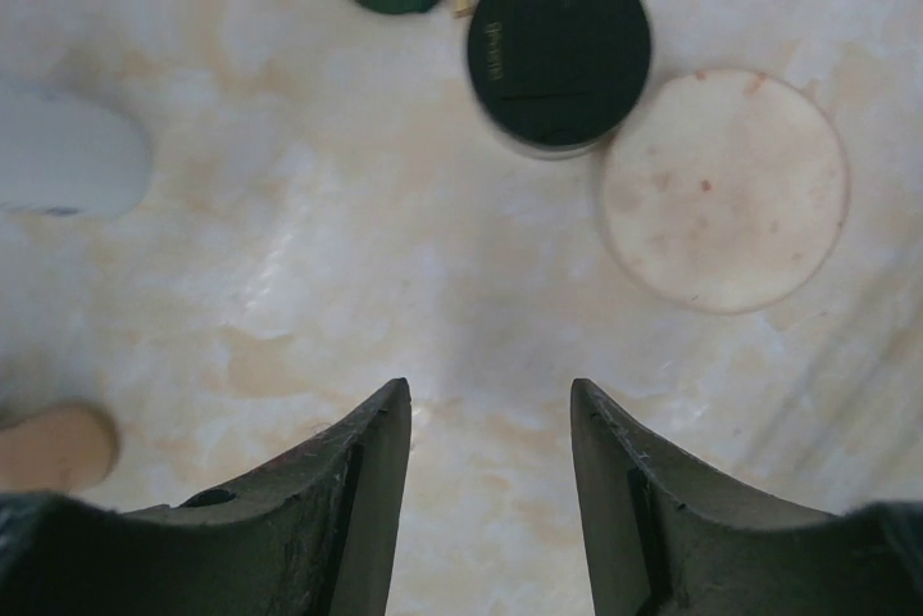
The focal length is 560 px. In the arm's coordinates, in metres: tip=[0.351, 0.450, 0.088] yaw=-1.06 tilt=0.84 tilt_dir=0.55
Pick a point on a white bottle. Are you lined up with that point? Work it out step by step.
White bottle: pixel (54, 153)
Where the gripper would land, going straight down: (501, 358)
Offset right in the image ~ -0.140 m
Offset up in the image ~ 0.068 m
Image right, in the arm's axes = (cos(yaw), sin(yaw)) = (cos(-1.06), sin(-1.06)) = (0.489, -0.872)
Image up, in the arm's axes = (-sin(yaw), cos(yaw)) = (0.872, 0.489)
Move = offset right * image right + offset up * image up = -0.140 * (0.489, -0.872) + 0.068 * (0.872, 0.489) = (-0.009, 0.155) m
Goal = tip + move = (0.351, 0.450) + (-0.009, 0.155) = (0.342, 0.605) m
Length of the move = sqrt((-0.009)**2 + 0.155**2) = 0.155 m
Lined up (within 0.02 m)? 0.155 >= 0.02, so no
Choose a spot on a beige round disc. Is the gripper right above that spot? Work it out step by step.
Beige round disc: pixel (726, 172)
Where the gripper would land, going straight down: (501, 358)
Offset right in the image ~ 0.081 m
Offset up in the image ~ 0.069 m
Image right, in the arm's axes = (cos(yaw), sin(yaw)) = (cos(-1.06), sin(-1.06)) = (0.489, -0.872)
Image up, in the arm's axes = (-sin(yaw), cos(yaw)) = (0.872, 0.489)
Move = offset right * image right + offset up * image up = 0.081 * (0.489, -0.872) + 0.069 * (0.872, 0.489) = (0.100, -0.037) m
Goal = tip + move = (0.351, 0.450) + (0.100, -0.037) = (0.451, 0.413) m
Length of the move = sqrt(0.100**2 + (-0.037)**2) = 0.107 m
Lined up (within 0.02 m)? 0.107 >= 0.02, so no
